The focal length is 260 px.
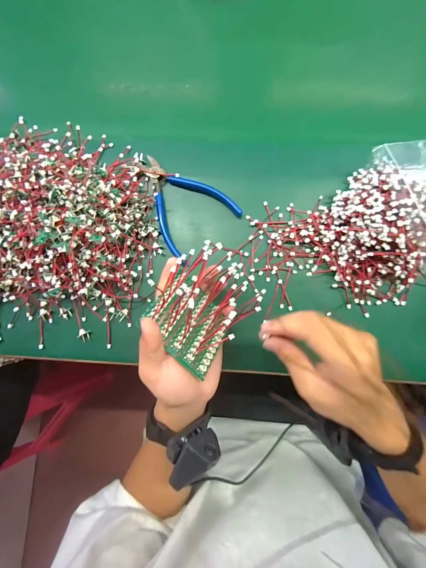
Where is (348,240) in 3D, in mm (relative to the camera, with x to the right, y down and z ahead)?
(160, -51, 306)

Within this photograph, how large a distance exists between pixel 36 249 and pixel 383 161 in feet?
1.367

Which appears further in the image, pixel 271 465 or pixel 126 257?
pixel 271 465

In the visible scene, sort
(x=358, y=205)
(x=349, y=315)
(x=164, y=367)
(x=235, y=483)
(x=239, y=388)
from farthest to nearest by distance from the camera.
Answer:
1. (x=239, y=388)
2. (x=235, y=483)
3. (x=349, y=315)
4. (x=358, y=205)
5. (x=164, y=367)

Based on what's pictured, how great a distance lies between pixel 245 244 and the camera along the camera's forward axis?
32.7 centimetres

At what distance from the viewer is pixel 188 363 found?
9.83 inches

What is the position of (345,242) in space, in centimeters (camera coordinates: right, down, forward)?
(15.7, -4.9, 30.6)

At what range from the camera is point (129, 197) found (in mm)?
320

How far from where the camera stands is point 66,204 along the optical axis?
28.9cm

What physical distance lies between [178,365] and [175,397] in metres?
0.029

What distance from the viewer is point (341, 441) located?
0.257m

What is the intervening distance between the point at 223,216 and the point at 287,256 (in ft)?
0.325

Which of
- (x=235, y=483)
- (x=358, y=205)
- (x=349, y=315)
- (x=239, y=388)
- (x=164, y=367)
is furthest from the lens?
(x=239, y=388)

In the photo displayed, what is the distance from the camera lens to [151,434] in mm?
294

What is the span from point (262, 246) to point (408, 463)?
0.250 meters

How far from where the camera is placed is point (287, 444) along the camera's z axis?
397 mm

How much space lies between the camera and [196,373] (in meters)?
0.253

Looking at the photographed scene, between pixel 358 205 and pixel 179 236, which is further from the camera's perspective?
pixel 179 236

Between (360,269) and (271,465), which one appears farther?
(271,465)

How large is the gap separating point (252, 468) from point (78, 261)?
0.364 metres

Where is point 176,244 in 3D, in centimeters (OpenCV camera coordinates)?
(-4.7, -5.1, 33.6)

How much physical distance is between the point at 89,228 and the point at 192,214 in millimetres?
126

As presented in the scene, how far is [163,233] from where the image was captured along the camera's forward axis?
327 mm
